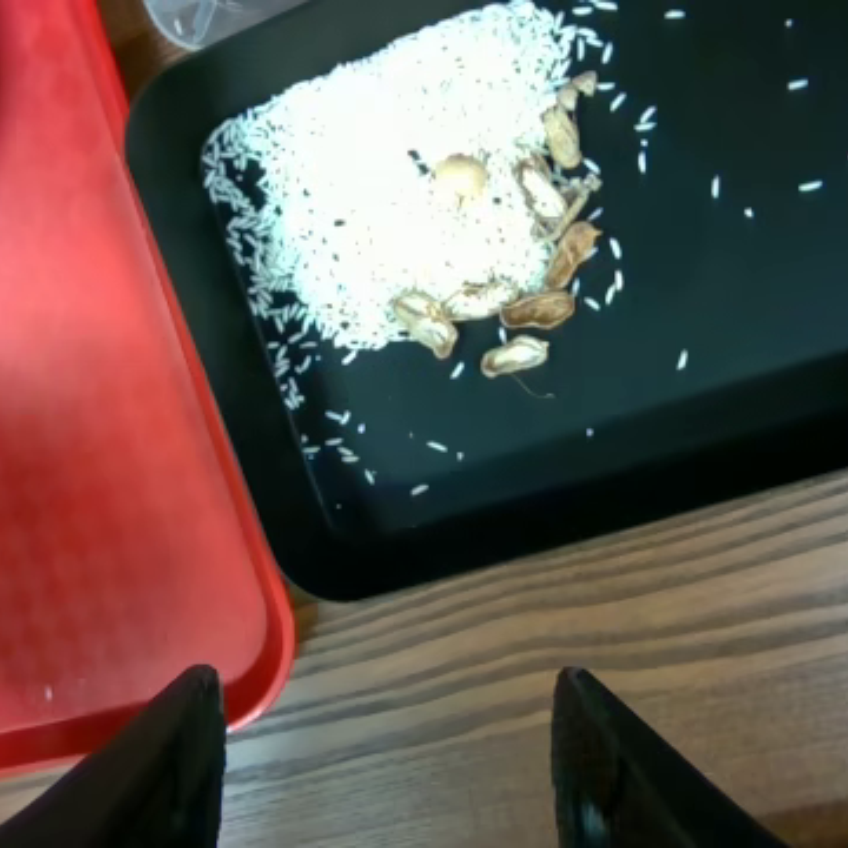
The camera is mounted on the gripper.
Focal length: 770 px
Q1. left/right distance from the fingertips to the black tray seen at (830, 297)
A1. Something like 5.9 inches right.

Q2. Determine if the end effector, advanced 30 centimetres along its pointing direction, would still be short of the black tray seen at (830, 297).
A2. No.

